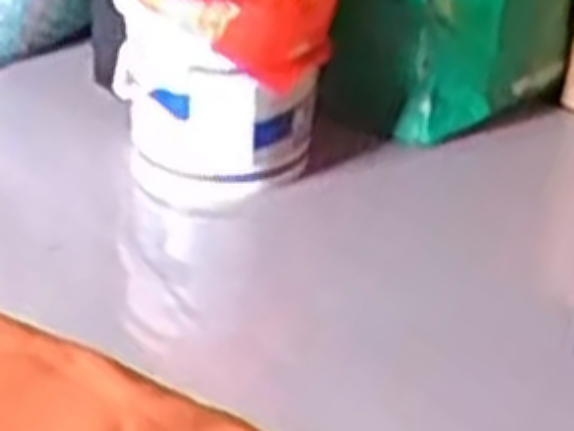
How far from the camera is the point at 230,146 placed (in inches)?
72.60

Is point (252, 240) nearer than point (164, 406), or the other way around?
point (164, 406)

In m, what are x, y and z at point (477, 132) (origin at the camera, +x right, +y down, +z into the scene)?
(0.247, -0.107, 1.985)

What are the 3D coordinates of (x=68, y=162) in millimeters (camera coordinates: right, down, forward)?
(-288, -70, 1979)

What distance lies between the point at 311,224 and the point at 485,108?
263 mm

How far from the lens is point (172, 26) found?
172.7 cm

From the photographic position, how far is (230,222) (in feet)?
6.277

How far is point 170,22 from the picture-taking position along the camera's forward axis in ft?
5.645

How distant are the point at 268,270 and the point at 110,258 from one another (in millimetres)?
232

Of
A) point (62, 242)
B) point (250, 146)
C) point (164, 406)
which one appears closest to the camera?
point (164, 406)

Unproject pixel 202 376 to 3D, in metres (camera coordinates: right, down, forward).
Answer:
(-0.115, 0.218, 2.037)

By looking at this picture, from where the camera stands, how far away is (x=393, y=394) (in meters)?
1.920

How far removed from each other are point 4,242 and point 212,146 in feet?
1.297

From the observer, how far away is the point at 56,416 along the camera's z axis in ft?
2.158

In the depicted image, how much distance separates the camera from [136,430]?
654 millimetres

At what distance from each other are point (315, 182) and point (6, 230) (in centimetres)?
44.9

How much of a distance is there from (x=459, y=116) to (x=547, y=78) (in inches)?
7.20

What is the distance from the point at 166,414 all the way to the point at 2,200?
1.440 meters

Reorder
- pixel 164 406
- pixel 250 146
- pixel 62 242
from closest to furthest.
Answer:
1. pixel 164 406
2. pixel 250 146
3. pixel 62 242

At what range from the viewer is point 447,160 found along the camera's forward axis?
6.451 ft

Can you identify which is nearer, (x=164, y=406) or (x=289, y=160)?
(x=164, y=406)

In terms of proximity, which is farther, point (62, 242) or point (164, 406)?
point (62, 242)

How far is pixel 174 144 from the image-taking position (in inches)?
73.19
